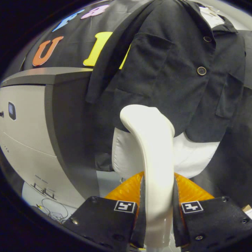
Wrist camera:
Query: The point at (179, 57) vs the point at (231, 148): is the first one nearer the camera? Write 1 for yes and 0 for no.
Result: 1
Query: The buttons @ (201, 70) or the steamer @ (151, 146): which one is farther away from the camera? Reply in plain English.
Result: Seen from the camera, of the buttons @ (201, 70) and the steamer @ (151, 146) the further one is the buttons.
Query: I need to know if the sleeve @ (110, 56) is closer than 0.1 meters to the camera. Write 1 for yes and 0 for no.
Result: 0
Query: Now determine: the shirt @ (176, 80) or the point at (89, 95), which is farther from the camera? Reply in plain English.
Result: Of the shirt @ (176, 80) and the point at (89, 95), the one sitting further away is the point at (89, 95).
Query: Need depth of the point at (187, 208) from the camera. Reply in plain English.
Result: Along the camera's viewing axis, the point at (187, 208) is 0.047 meters out.
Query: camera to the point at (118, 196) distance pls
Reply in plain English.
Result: The distance between the lens and the point at (118, 196) is 0.082 meters.
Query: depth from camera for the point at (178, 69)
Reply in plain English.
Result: From the viewpoint of this photo, the point at (178, 69) is 0.182 meters away.
